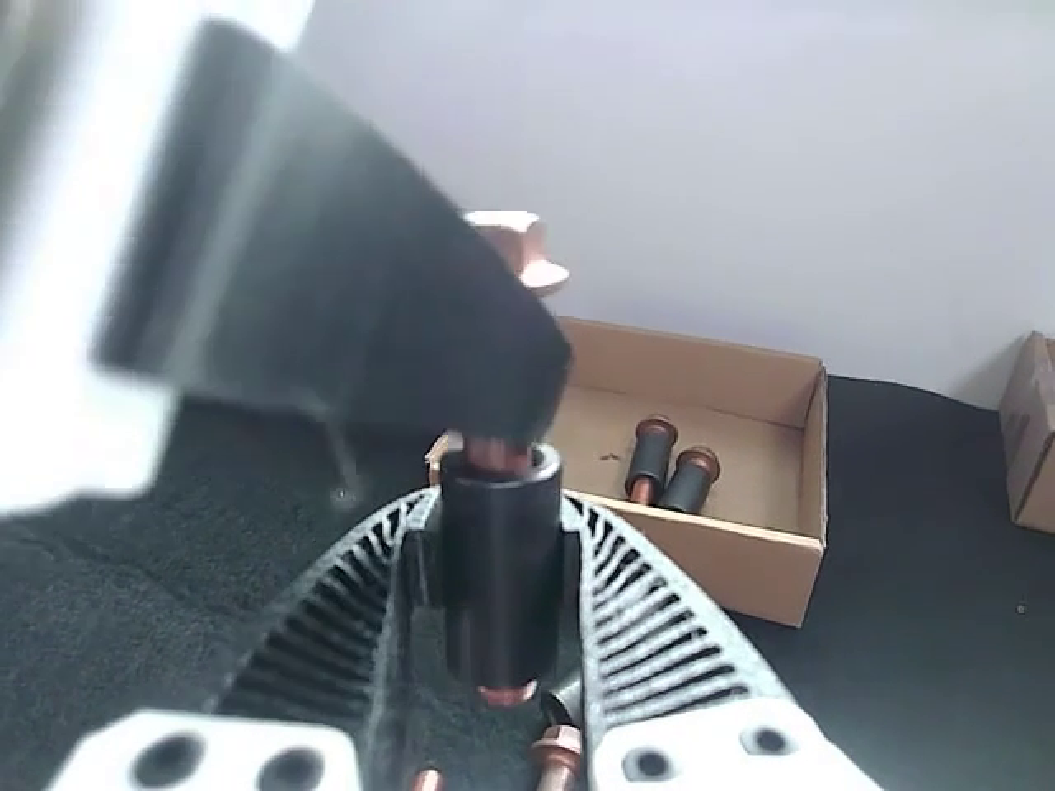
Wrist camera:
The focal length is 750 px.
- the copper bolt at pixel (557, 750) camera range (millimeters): 233
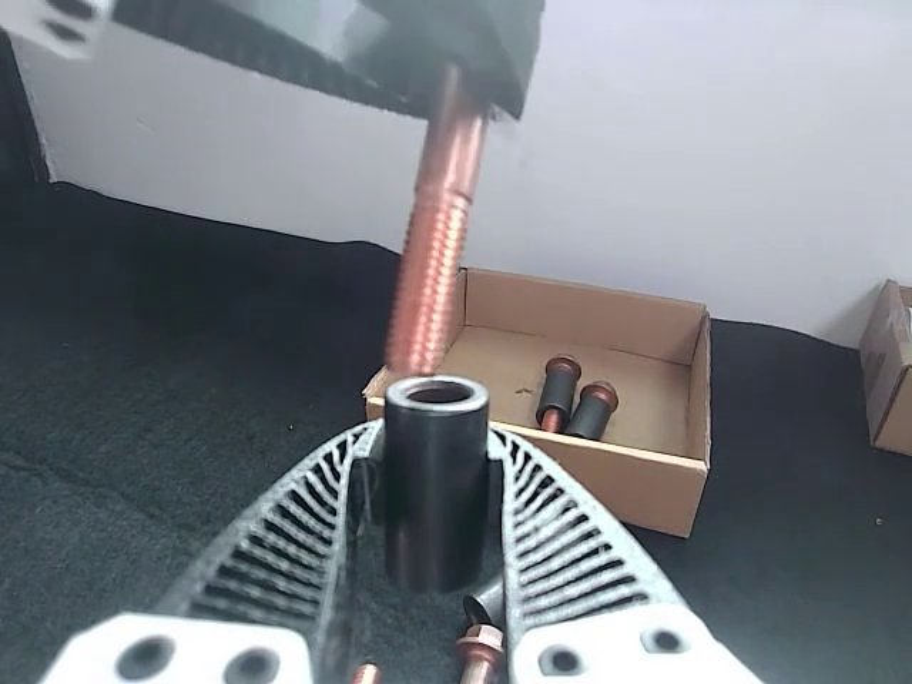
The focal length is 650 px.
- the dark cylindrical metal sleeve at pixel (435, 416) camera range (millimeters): 114
